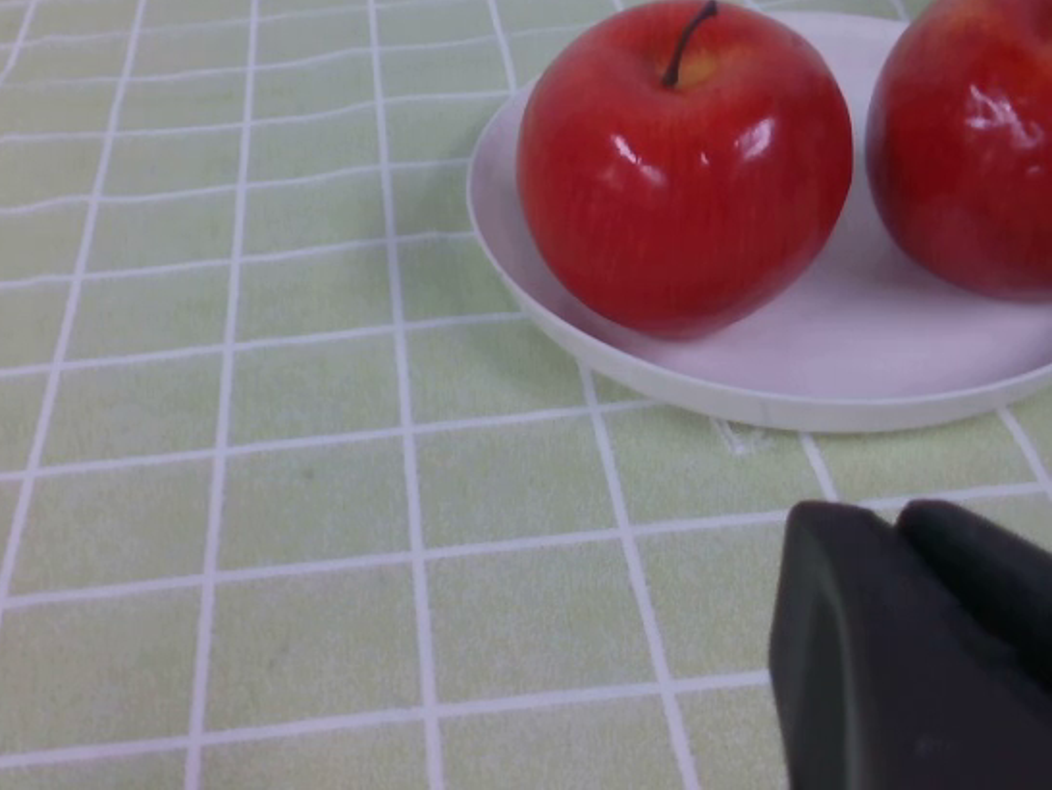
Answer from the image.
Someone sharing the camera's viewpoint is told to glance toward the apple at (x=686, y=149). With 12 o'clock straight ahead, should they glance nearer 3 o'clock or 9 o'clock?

3 o'clock

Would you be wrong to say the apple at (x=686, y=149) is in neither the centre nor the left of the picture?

no

